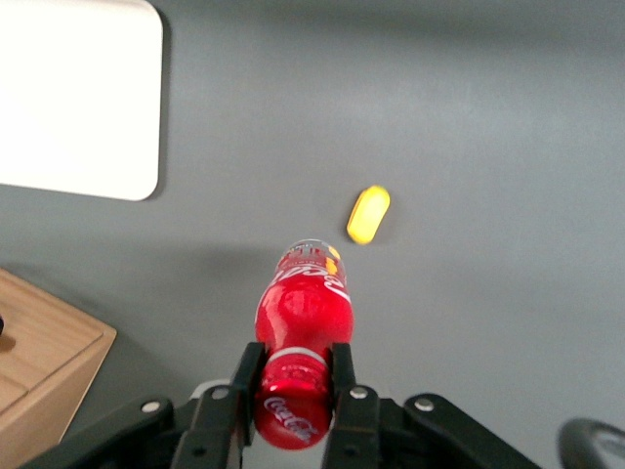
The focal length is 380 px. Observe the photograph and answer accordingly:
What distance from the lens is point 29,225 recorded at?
0.567 metres

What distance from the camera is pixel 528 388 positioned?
2.060 feet

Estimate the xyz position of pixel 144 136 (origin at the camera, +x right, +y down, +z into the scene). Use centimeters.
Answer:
(-24.6, -14.1, 53.3)

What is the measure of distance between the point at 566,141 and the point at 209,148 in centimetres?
51.2

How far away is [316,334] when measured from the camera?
15.8 cm

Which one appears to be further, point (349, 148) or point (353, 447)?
point (349, 148)

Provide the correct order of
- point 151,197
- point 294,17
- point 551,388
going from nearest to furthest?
point 294,17 < point 151,197 < point 551,388

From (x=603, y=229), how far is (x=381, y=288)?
0.347m

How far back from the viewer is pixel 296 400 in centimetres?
12.3

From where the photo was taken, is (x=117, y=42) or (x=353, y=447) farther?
(x=117, y=42)

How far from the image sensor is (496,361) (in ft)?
2.022

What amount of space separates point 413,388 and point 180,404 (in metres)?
0.396

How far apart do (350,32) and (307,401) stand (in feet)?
1.649

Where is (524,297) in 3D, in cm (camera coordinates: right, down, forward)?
(32.9, 9.9, 59.0)

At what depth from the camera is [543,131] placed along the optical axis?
53.2 centimetres

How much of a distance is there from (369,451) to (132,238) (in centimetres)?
57.5

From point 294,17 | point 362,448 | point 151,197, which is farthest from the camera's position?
point 151,197

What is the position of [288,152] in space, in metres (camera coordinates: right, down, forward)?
(-0.041, -0.118, 0.540)

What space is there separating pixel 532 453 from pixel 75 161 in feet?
2.922

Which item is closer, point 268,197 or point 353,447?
point 353,447

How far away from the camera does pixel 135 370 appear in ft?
2.044

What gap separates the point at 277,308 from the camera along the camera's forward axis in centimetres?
17.3

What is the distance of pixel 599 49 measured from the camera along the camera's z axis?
506mm
